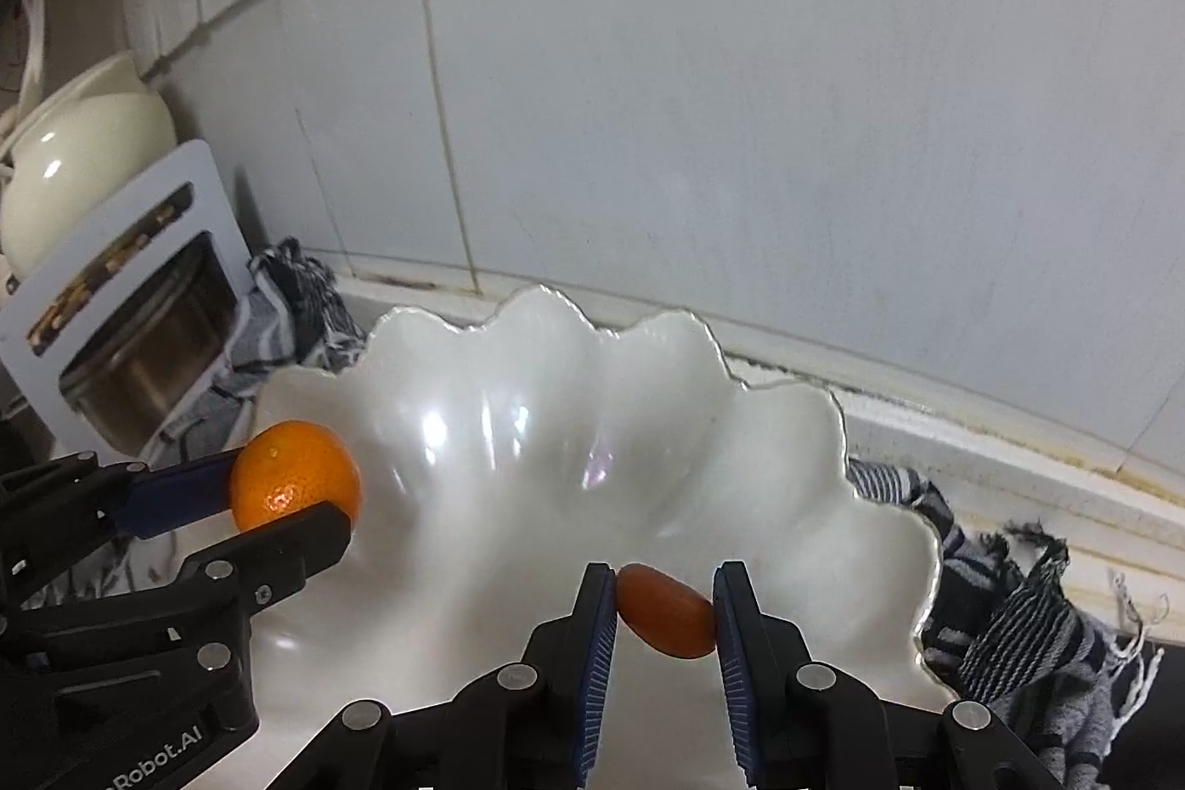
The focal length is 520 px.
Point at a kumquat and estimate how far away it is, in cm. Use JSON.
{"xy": [668, 611], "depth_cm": 11.1}
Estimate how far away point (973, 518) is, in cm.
21.7
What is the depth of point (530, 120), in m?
0.174
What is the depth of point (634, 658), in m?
0.177
